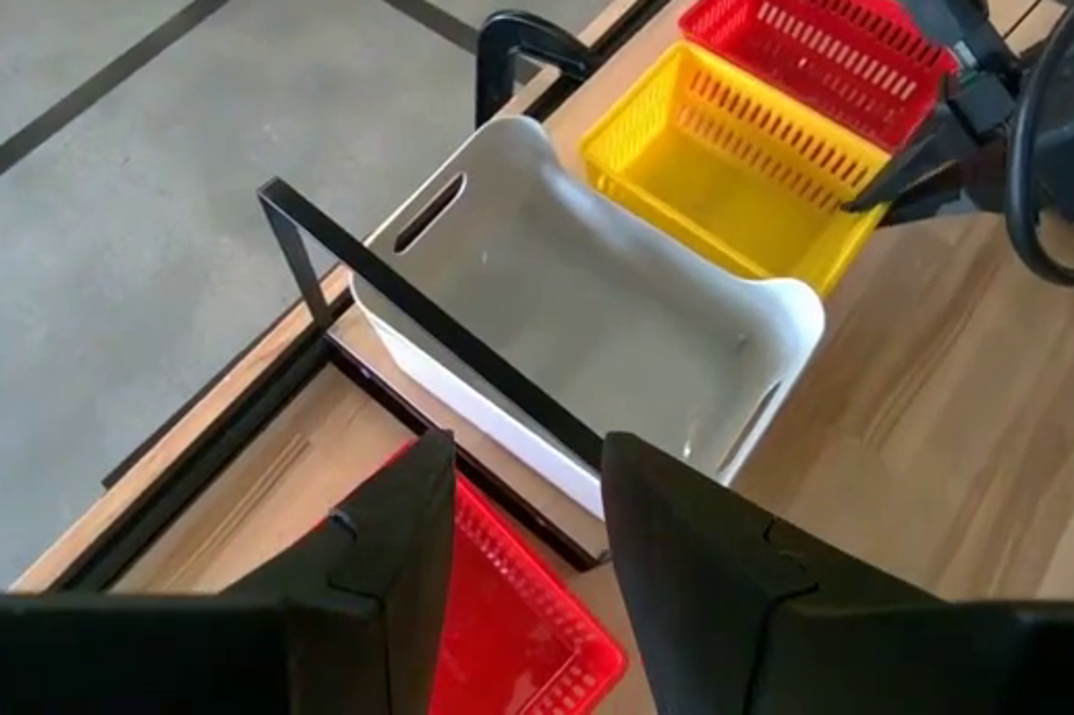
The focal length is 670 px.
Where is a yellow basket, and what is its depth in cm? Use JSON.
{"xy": [712, 154], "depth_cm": 45.7}
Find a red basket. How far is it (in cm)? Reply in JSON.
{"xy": [813, 30], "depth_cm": 47.1}
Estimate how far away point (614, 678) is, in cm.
30.8
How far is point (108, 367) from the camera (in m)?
1.33
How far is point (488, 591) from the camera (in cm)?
37.5
